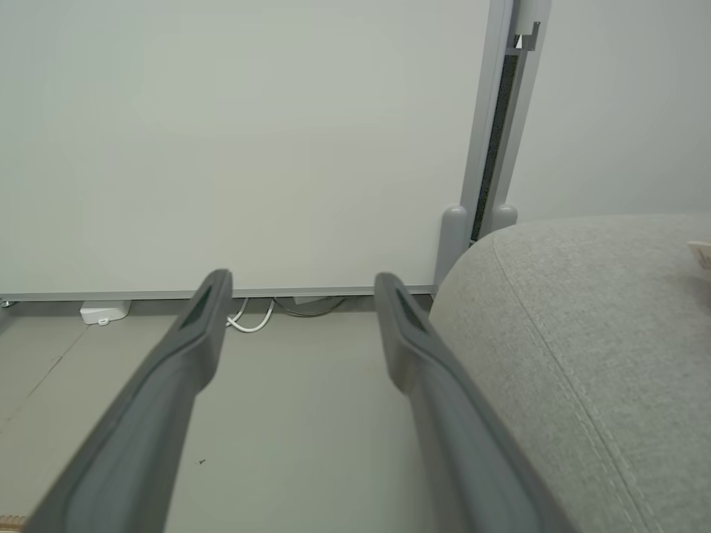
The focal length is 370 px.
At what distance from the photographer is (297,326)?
0.72m

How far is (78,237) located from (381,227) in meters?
0.56

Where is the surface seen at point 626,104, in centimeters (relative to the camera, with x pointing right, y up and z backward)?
(38.2, 23.0, -54.8)

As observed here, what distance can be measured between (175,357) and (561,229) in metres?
0.34

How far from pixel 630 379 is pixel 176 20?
59.0 centimetres

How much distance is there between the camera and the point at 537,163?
1.939 feet

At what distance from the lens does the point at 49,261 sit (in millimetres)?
628

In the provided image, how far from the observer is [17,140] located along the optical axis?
50.3 cm

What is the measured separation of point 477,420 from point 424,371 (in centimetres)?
1.4

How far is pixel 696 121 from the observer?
0.57 meters

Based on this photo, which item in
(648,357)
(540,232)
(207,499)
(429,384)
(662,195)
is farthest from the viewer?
(662,195)

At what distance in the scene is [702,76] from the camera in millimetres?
530

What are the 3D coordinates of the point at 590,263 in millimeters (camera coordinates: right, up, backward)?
(167, 2, -280)

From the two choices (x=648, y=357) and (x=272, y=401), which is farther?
(x=272, y=401)

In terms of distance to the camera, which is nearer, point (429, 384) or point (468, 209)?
point (429, 384)

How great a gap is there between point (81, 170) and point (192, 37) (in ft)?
0.95

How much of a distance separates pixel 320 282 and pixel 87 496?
0.65 metres

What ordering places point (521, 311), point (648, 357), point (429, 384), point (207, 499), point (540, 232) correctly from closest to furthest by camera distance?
point (429, 384), point (648, 357), point (521, 311), point (540, 232), point (207, 499)

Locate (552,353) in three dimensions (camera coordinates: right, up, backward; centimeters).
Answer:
(11.6, -5.2, -23.0)

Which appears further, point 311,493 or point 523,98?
point 523,98

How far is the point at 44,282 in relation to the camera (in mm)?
655

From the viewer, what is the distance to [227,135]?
0.53 metres

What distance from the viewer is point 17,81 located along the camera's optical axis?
0.46 m
